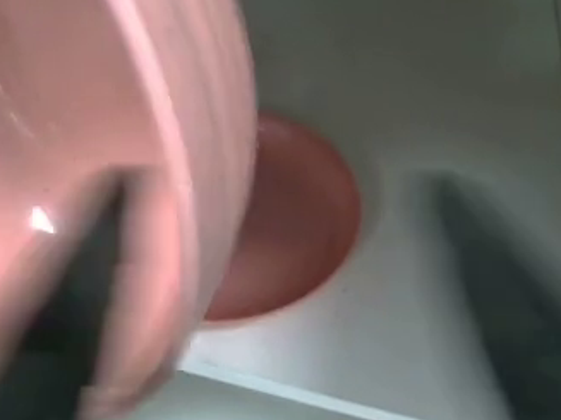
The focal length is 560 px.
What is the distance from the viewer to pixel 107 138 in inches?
5.87

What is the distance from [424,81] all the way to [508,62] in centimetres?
7.4

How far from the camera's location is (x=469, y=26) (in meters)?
0.504

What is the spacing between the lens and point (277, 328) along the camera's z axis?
31.3 cm

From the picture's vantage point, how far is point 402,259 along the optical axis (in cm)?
34.4

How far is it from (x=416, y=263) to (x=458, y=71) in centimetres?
20.2

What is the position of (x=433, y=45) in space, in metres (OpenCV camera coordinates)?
(0.130, -0.141, 0.488)

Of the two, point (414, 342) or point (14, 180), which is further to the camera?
point (414, 342)

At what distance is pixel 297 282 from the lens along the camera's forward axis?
1.085ft

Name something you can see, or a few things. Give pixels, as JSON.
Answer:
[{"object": "smaller pink dish", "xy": [307, 225]}]

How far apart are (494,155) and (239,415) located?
0.253m

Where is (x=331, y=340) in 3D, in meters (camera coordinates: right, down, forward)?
(0.027, 0.070, 0.307)

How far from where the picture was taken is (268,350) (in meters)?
0.302

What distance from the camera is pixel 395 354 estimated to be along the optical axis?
30.1 cm

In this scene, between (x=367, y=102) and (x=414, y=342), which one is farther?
(x=367, y=102)

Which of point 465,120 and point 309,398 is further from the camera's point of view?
point 465,120

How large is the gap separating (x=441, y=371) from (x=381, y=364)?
30 millimetres

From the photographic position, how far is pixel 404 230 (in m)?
0.359
